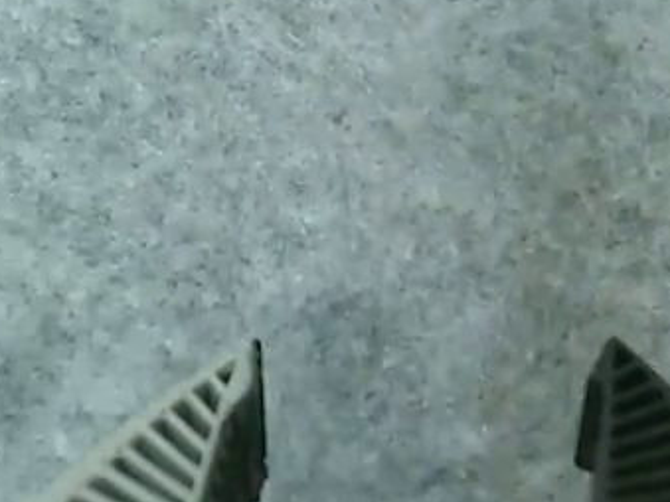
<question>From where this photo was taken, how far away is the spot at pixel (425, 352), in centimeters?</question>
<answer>17.1 cm</answer>
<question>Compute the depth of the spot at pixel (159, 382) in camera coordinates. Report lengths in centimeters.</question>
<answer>16.3 cm</answer>
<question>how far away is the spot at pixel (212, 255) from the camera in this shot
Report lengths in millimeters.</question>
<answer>168 mm</answer>
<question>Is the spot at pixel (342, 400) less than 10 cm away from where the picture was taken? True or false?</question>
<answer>false</answer>
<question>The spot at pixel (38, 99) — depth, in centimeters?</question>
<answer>16.8 cm</answer>
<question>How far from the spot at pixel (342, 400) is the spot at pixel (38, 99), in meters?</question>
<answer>0.079 m</answer>
